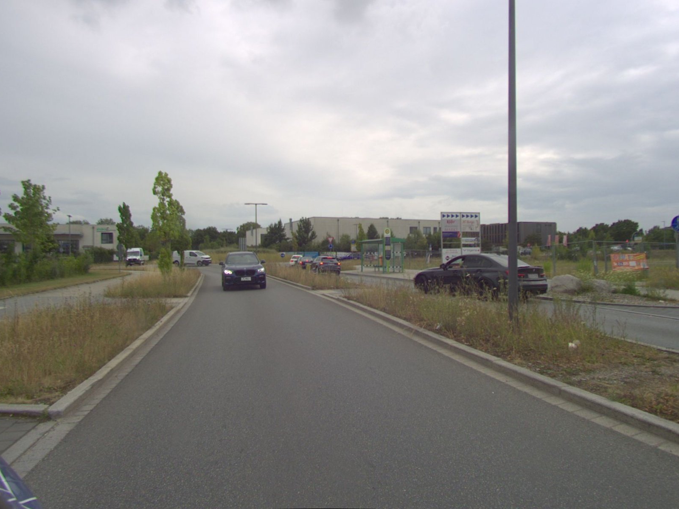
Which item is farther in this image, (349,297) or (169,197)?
(169,197)

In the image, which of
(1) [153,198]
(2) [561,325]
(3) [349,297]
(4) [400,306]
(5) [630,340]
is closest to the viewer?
(5) [630,340]

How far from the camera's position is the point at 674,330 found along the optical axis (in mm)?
7863

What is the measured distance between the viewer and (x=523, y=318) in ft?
21.7

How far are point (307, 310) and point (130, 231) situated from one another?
44.9 m

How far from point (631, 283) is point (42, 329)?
1602 cm

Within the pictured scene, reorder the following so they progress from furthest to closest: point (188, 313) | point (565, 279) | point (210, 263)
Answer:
point (210, 263) → point (565, 279) → point (188, 313)

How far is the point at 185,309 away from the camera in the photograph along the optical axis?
40.5 feet

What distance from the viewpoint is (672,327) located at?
27.1 ft

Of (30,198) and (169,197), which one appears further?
(30,198)

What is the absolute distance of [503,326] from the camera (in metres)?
6.25

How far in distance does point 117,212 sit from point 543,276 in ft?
160

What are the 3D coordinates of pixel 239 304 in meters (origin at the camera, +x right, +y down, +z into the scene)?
(-3.11, 1.52, 13.14)

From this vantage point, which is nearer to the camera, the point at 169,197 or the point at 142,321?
the point at 142,321

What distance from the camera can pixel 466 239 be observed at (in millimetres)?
21226

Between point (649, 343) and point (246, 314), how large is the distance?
811 centimetres

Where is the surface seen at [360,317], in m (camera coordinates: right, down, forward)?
(0.46, 1.39, 9.56)

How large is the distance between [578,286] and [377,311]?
8.51 metres

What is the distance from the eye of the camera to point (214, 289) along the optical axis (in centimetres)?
2056

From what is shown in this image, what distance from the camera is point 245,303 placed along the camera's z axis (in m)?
13.5

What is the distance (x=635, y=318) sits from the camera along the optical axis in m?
9.53

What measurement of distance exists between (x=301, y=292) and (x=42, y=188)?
27.8 m

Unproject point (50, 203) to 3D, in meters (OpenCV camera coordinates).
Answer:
(-23.37, -4.00, 33.62)
